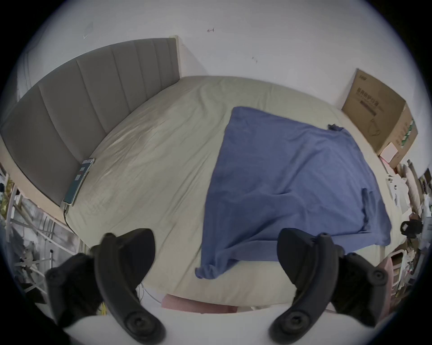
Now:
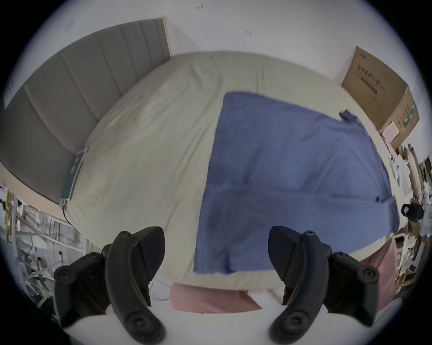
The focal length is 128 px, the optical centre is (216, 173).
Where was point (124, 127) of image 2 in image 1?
[132, 145]
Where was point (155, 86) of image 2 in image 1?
[162, 108]
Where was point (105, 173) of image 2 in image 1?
[111, 186]
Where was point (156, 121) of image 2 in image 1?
[161, 144]
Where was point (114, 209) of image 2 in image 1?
[117, 221]
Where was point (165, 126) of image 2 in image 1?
[169, 150]
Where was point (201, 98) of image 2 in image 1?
[204, 125]
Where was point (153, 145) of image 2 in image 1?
[157, 168]
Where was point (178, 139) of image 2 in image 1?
[181, 165]
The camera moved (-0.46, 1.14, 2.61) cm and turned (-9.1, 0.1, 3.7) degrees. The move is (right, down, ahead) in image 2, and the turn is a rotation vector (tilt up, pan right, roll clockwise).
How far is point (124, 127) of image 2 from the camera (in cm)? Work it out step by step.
Same point in image 1: (132, 145)
Lens distortion: too large to triangulate
Depth by eye ≈ 27.4 cm
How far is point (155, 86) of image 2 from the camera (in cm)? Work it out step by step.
Same point in image 1: (162, 108)
Lens distortion: too large to triangulate
Depth by eye ≈ 37.4 cm
